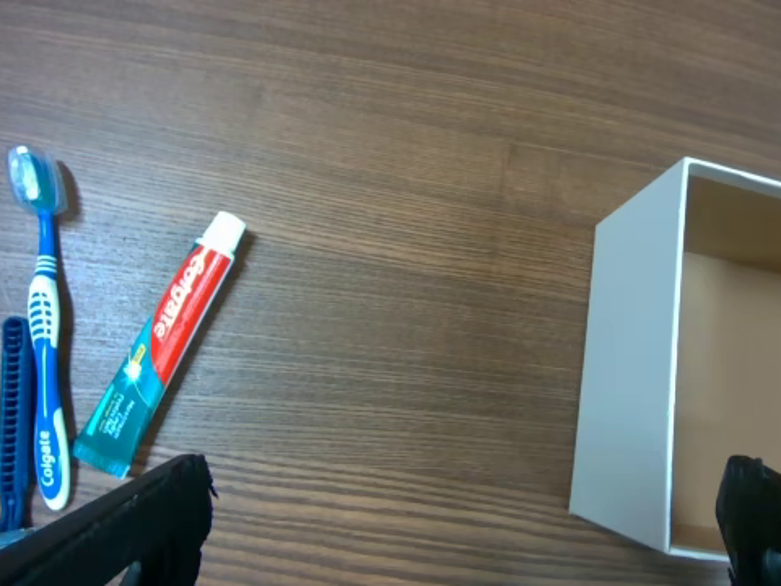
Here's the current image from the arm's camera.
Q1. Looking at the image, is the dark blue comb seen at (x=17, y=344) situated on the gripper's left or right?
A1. left

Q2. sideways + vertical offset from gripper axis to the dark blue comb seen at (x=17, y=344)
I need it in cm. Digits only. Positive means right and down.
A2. [-23, 7]

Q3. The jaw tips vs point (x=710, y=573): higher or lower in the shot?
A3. higher

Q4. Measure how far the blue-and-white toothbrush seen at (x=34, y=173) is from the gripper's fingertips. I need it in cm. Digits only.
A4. 30

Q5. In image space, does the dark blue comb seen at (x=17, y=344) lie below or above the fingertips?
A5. above

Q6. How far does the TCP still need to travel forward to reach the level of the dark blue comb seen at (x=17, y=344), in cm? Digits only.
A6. 16

